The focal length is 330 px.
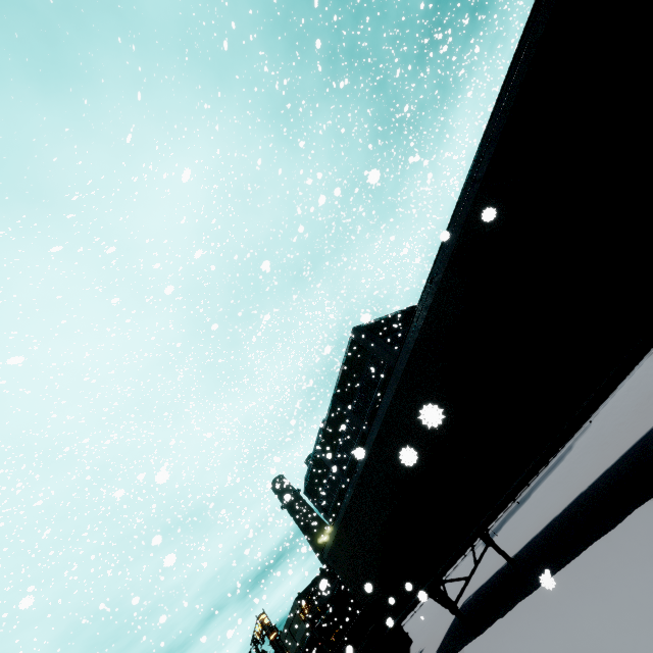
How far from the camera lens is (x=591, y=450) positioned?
28.1ft

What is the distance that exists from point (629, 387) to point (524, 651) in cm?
721

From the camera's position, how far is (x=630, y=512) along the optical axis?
4.73 metres

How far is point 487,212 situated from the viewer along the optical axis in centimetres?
426

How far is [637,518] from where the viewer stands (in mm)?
3268

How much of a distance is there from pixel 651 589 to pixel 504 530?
37.4 ft

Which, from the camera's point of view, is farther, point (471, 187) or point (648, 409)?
point (648, 409)

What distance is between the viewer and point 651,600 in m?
2.34

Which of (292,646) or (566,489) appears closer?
(566,489)

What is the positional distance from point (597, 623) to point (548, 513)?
724cm

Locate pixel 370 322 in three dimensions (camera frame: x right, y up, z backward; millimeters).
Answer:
(4089, 329, -30078)

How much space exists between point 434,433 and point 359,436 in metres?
26.4

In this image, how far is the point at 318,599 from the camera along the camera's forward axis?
51625 millimetres

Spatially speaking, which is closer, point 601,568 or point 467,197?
point 601,568

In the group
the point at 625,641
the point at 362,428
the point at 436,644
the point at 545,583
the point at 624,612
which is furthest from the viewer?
the point at 362,428

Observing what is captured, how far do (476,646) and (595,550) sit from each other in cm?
285

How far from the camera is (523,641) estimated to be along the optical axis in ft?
12.2

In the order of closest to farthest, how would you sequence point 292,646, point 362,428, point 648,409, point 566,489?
point 648,409
point 566,489
point 362,428
point 292,646

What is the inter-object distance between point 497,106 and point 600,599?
546 centimetres

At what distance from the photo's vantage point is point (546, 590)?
4.06 meters

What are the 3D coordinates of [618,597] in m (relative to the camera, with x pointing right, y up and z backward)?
(2.42, -2.24, -2.70)

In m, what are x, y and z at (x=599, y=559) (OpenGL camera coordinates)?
(2.82, -2.41, -3.37)

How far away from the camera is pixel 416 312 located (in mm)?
5918
